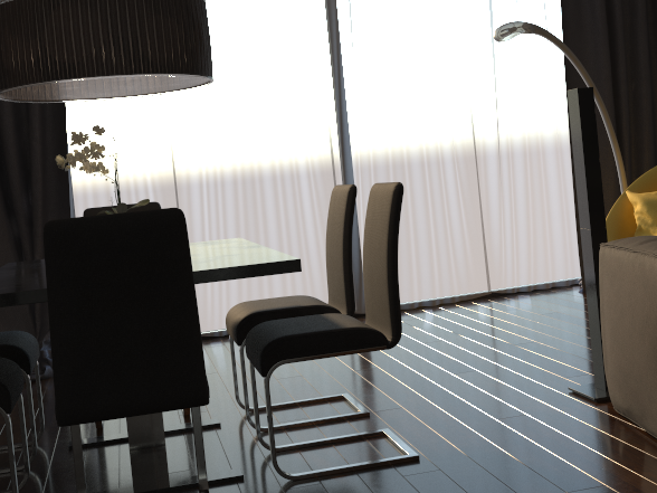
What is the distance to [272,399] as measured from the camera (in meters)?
4.63

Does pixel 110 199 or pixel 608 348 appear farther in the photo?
pixel 110 199

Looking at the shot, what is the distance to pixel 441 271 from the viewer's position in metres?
7.10

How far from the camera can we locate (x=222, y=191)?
21.7 feet

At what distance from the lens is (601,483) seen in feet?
9.88

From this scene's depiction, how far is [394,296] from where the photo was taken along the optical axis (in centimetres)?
341

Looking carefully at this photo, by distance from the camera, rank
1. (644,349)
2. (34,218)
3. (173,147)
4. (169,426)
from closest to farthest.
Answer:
(644,349) → (169,426) → (34,218) → (173,147)

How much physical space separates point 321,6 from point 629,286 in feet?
13.1

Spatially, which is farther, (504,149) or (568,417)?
(504,149)

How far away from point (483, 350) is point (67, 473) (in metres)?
2.37

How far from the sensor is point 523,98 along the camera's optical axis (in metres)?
7.18

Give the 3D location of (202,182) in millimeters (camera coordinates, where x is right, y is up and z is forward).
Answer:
(-825, 422, 6489)

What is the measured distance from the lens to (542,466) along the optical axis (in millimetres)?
3232

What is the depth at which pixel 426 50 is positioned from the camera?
6.96 meters

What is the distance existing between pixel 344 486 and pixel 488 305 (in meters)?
3.78

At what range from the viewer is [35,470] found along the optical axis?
3850 mm

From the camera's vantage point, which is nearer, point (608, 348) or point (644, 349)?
point (644, 349)

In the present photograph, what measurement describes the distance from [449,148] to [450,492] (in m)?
4.24

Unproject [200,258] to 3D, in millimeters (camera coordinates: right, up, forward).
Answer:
(-454, -42, 3524)

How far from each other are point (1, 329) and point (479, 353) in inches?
115

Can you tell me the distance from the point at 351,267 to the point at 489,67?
3.47 meters

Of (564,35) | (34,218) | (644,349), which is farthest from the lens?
(564,35)

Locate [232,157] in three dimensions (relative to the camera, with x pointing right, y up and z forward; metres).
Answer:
(-0.63, 0.60, 6.55)
